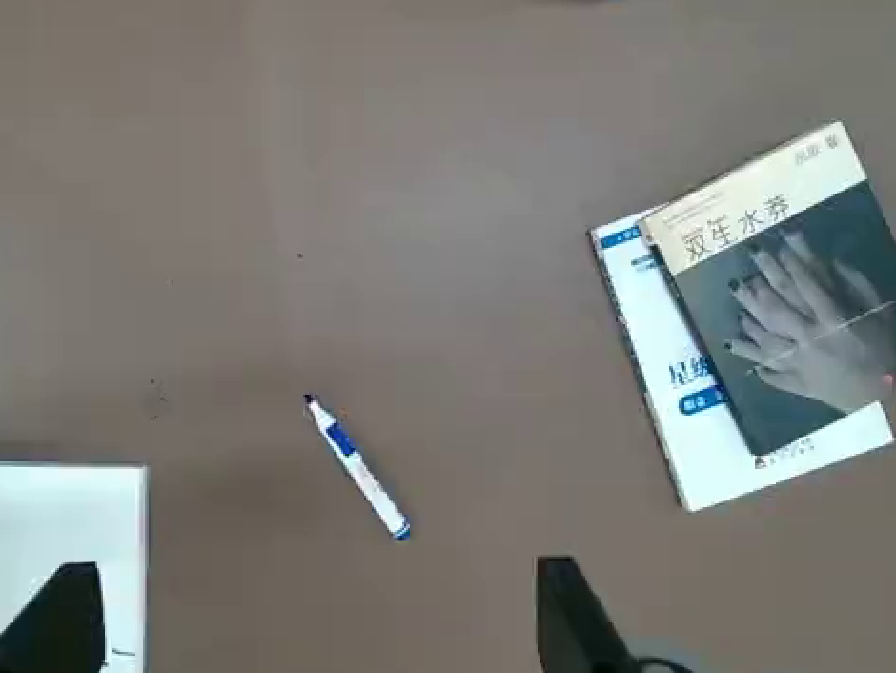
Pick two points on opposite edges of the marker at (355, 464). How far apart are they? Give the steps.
Physical span: about 13.9 cm
Edge pixels: (307, 395), (407, 539)
Apparent span = sqrt((407 - 307)^2 + (539 - 395)^2) = 175 px
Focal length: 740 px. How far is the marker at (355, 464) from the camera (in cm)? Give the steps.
Distance from the camera = focal length * physical span / apparent span = 740 * 13.9 / 175 = 58.8 cm
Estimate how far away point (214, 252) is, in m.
0.59
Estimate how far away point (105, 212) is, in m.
0.59
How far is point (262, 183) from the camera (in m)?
0.59
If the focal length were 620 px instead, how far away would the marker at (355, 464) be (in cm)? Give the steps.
Distance from the camera = focal length * physical span / apparent span = 620 * 13.9 / 175 = 49.2 cm
